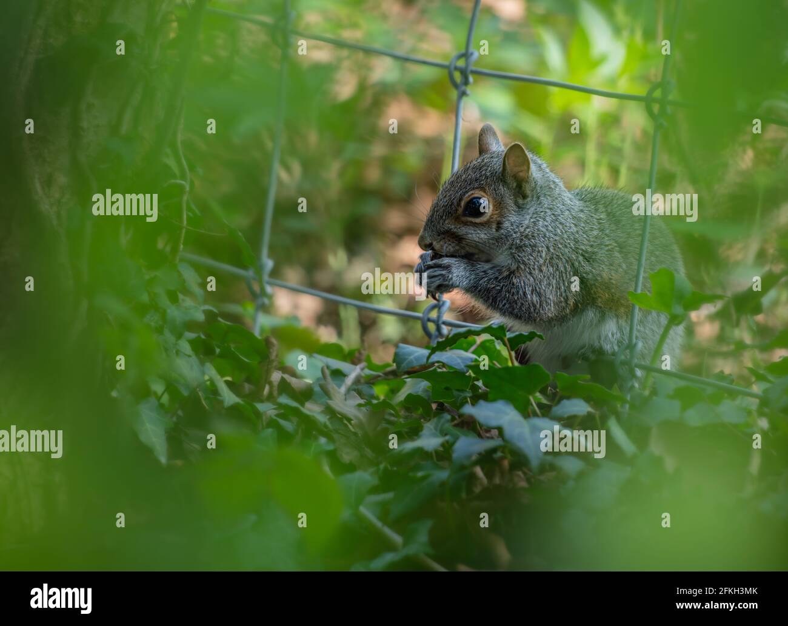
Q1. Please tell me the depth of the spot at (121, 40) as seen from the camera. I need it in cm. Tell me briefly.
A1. Measured from the camera, the spot at (121, 40) is 66.3cm away.

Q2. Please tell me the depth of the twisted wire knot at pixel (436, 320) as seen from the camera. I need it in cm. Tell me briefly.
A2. Measured from the camera, the twisted wire knot at pixel (436, 320) is 84.4cm away.

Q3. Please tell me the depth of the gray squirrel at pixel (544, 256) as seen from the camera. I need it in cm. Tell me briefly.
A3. Measured from the camera, the gray squirrel at pixel (544, 256) is 84.1cm away.

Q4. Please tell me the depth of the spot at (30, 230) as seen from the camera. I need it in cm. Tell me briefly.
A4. Measured from the camera, the spot at (30, 230) is 65.1cm away.

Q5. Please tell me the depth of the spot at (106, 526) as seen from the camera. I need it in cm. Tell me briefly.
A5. Measured from the camera, the spot at (106, 526) is 58.7cm away.

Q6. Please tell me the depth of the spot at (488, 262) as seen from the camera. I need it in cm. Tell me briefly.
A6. Measured from the camera, the spot at (488, 262) is 87.2cm away.

